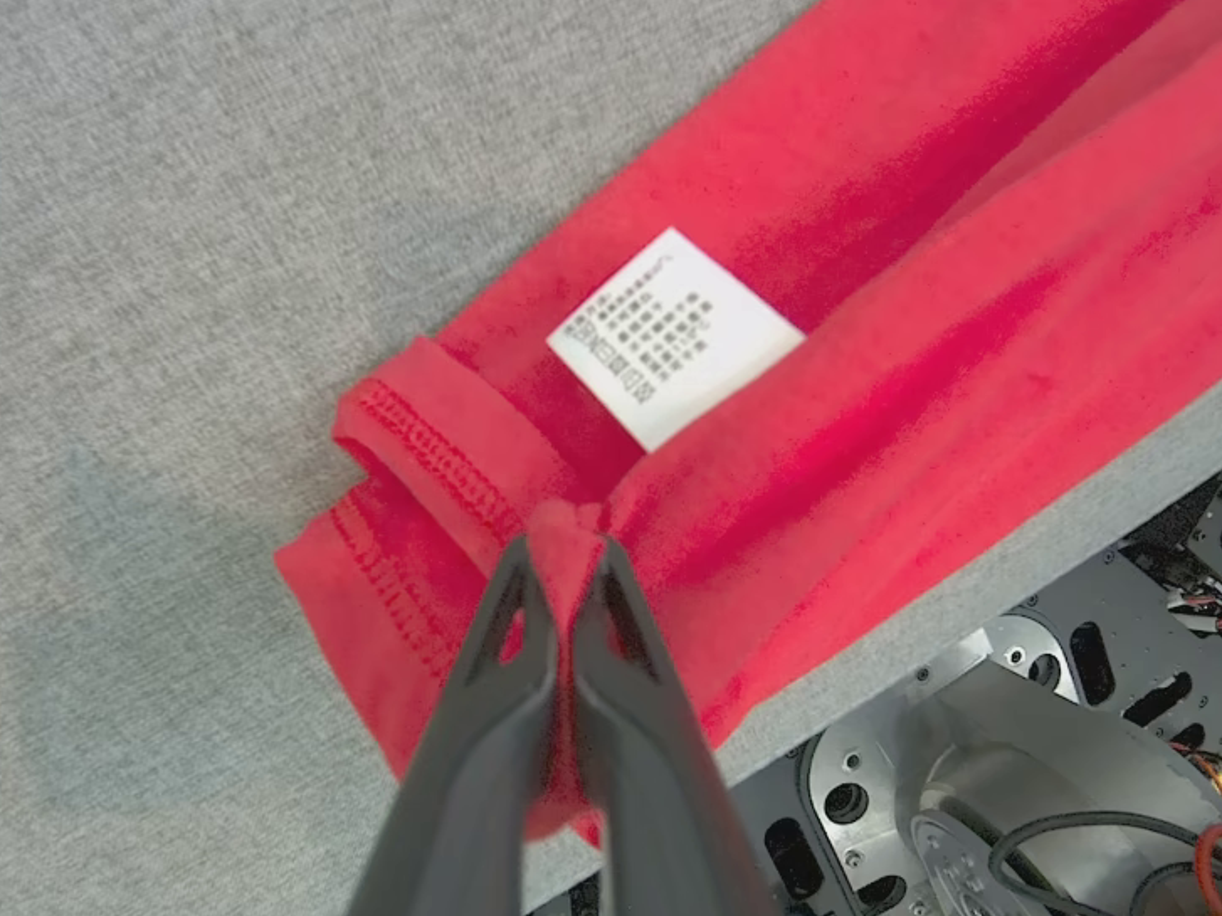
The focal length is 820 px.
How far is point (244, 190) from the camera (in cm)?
14.6
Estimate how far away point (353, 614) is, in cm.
14.9
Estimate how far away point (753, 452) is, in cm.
12.8
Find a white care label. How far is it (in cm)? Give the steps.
Pixel: (669, 340)
Edge pixels: (604, 404), (737, 280)
Size in pixels = sqrt((737 - 604)^2 + (404 - 280)^2) = 182 px
Real size: about 2.9 cm
Distance from the camera = focal length * real size / size in pixels = 820 * 2.9 / 182 = 13.1 cm
